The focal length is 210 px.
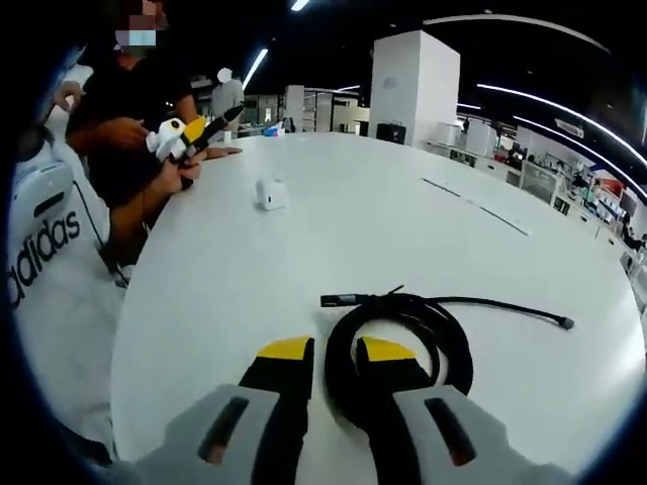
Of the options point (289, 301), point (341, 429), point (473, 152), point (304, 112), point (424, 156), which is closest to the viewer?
point (341, 429)

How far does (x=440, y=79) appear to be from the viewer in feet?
7.02

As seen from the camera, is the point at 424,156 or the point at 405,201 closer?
the point at 405,201

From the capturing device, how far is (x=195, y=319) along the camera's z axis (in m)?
0.13

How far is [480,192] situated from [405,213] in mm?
350

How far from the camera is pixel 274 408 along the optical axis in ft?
0.17

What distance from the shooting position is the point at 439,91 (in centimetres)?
225.8

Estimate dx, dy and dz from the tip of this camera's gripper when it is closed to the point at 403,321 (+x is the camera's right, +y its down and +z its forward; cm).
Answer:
(3.6, -0.4, 1.0)

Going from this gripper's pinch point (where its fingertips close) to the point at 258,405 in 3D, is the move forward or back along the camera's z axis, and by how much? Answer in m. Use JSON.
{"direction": "back", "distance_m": 0.075}

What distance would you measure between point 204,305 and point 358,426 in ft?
0.45

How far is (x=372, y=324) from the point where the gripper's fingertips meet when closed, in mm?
15

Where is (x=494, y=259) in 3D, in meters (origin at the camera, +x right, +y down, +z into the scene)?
(0.197, 0.015, 0.211)

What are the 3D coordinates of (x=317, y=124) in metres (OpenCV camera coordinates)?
(-0.637, -4.410, 6.769)

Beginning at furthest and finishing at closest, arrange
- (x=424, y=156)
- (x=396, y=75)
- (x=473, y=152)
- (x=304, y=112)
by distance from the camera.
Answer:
(x=304, y=112) > (x=396, y=75) > (x=473, y=152) > (x=424, y=156)

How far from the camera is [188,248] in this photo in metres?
0.20

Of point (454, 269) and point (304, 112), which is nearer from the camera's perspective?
point (454, 269)

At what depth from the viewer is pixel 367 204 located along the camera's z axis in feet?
1.04

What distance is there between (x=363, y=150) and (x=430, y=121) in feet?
8.14

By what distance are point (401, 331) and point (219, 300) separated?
5.42 inches

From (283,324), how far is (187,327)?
75 millimetres

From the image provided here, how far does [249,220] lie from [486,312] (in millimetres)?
283

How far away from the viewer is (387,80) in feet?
8.22

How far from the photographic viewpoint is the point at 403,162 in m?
0.69

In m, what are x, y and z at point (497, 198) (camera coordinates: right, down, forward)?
(0.443, -0.134, 0.450)

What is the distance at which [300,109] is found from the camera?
21.593 feet

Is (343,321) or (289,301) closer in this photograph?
(343,321)

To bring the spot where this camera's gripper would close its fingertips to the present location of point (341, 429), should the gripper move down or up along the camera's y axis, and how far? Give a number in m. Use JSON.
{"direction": "down", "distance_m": 0.034}
